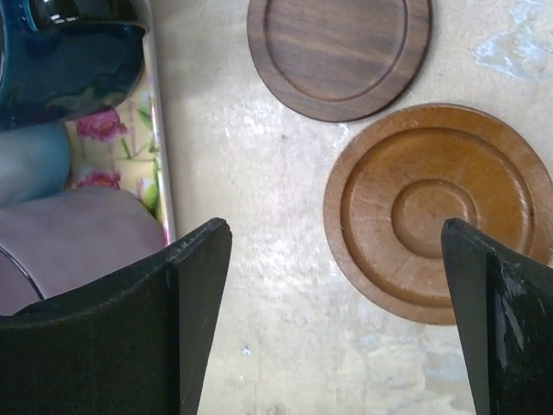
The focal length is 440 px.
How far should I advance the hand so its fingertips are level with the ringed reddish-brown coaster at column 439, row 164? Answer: ~5.1 centimeters.
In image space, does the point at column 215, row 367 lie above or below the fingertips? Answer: Below.
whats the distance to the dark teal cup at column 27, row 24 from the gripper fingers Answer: ~13.7 centimeters.
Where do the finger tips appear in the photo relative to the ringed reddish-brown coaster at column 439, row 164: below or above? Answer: Below.
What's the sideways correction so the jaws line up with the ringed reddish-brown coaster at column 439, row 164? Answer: 4.8 centimeters right.
